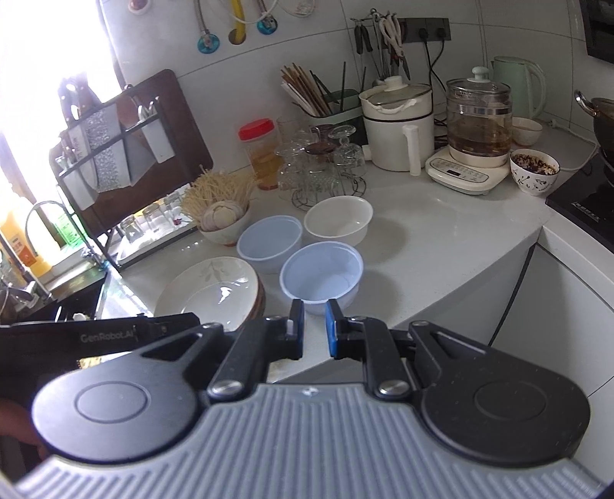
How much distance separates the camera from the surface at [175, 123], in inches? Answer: approximately 23.1 in
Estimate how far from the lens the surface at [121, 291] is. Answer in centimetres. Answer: approximately 54.7 cm
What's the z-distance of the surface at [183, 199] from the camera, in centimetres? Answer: approximately 55.9 cm
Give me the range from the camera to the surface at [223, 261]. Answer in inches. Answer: approximately 18.1 in
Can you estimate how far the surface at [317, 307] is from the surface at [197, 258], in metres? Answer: approximately 0.331 m
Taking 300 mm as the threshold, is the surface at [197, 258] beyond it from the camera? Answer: yep
